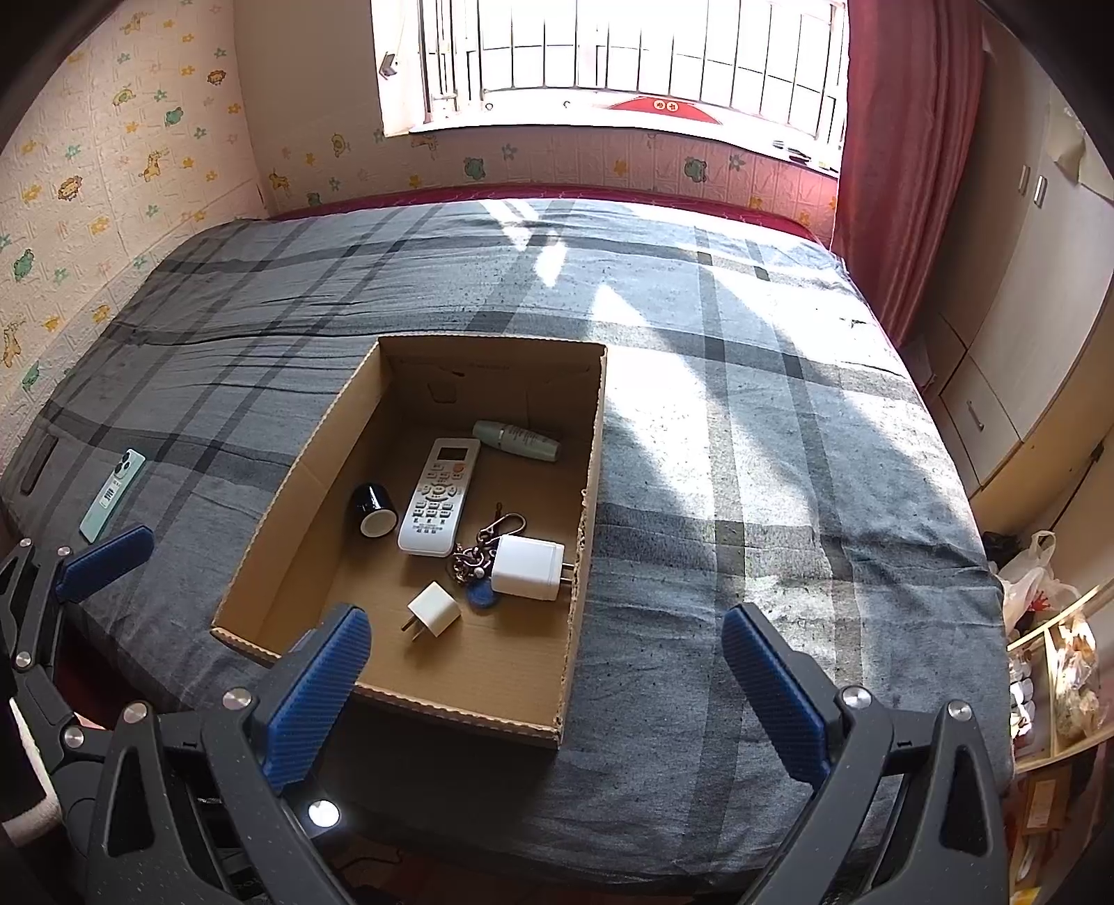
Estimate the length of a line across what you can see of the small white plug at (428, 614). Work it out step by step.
Physical size ≈ 3.3 cm
Opposite edges: (413, 598), (444, 631)
Size in pixels = √((444 − 413)² + (631 − 598)²) = 45 px
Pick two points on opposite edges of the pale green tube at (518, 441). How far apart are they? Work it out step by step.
Physical size ≈ 8.7 cm
Opposite edges: (472, 427), (557, 454)
Size in pixels = √((557 − 472)² + (454 − 427)²) = 89 px
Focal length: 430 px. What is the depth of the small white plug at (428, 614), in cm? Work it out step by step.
Distance from the camera = focal length × physical size / size in pixels = 430 × 3.3 / 45 = 31.5 cm
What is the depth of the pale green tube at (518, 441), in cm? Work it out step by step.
Distance from the camera = focal length × physical size / size in pixels = 430 × 8.7 / 89 = 42.0 cm
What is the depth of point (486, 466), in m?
0.405
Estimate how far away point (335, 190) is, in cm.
118.3
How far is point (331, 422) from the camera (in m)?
0.309
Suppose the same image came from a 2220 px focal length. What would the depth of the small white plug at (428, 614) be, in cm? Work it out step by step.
Distance from the camera = focal length × physical size / size in pixels = 2220 × 3.3 / 45 = 162.8 cm
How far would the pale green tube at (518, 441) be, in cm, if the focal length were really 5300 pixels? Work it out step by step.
Distance from the camera = focal length × physical size / size in pixels = 5300 × 8.7 / 89 = 518.1 cm
